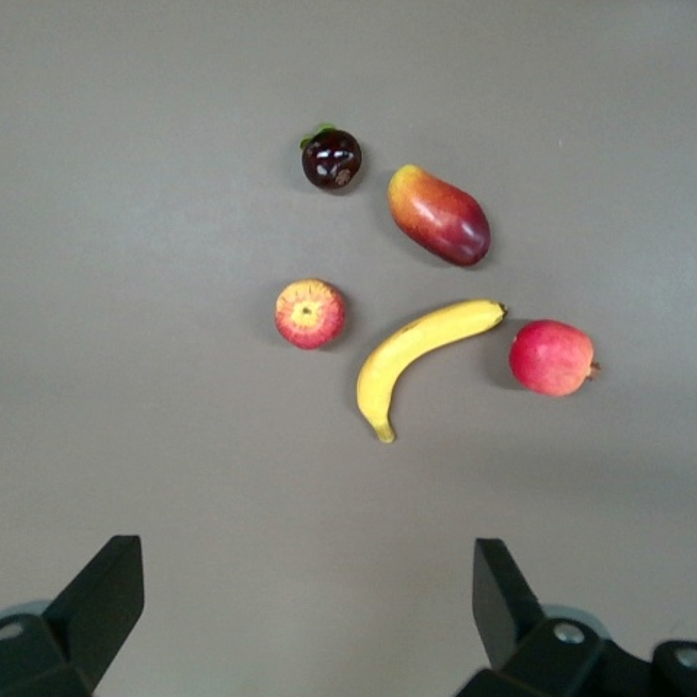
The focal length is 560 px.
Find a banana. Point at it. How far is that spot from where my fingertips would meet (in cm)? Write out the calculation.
Where the fingertips would meet: pixel (307, 567), depth: about 16.4 cm
Banana: pixel (433, 341), depth: about 57.5 cm
Forward = object depth - fingertip depth = 57.5 - 16.4 = 41.1 cm
Right of the fingertips: about 10.3 cm
Down from the fingertips: about -7.5 cm
Distance = sqrt(forward^2 + right^2 + down^2) = sqrt(41.1^2 + 10.3^2 + (-7.5)^2) = 43.0 cm
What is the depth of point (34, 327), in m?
0.65
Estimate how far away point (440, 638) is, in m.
0.65
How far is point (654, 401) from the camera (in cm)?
59.4
